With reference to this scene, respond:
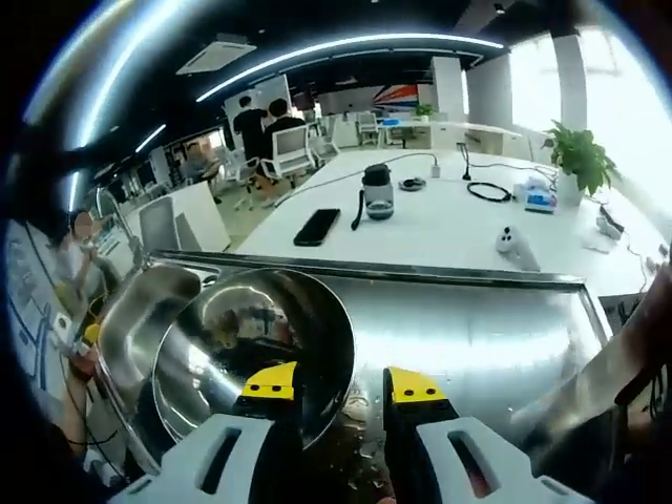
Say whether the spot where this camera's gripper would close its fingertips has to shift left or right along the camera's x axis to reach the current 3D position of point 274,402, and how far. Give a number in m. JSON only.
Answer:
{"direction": "left", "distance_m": 0.039}

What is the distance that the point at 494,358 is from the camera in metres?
0.189

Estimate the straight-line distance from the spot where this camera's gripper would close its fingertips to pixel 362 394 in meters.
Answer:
0.106

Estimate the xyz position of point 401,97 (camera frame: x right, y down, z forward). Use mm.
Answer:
(1306, -3889, 4220)

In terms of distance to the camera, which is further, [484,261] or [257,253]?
[257,253]

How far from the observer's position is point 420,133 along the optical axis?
11.878 feet

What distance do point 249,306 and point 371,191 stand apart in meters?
0.406

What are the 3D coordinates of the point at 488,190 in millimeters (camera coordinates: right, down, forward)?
(490, -235, 635)

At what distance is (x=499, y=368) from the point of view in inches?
7.01

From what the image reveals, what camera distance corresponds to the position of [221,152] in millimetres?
2716

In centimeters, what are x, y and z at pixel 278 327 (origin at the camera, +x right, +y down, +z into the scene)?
(-6.5, 6.5, 19.7)

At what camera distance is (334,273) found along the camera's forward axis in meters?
0.341

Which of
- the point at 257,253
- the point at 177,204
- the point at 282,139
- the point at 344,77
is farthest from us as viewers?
the point at 344,77

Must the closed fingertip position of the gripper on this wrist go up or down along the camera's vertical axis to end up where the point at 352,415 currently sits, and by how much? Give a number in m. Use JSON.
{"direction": "down", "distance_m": 0.097}

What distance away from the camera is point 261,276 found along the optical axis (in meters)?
0.214

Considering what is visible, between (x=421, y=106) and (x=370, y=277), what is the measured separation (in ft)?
14.096

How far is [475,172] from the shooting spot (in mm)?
788

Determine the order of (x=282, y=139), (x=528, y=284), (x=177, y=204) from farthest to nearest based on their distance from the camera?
1. (x=282, y=139)
2. (x=177, y=204)
3. (x=528, y=284)

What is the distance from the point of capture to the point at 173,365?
137 millimetres

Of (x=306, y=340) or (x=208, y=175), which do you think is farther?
(x=208, y=175)

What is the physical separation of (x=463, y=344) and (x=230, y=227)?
286.7cm

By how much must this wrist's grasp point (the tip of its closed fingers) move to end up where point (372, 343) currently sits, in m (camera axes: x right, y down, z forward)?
(0.017, 0.042, 0.112)

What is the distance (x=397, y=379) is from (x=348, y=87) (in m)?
5.921

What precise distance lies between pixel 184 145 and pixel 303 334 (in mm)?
5808

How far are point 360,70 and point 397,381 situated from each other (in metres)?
5.953

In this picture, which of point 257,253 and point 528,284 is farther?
point 257,253

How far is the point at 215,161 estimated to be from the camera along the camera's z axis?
133.02 inches
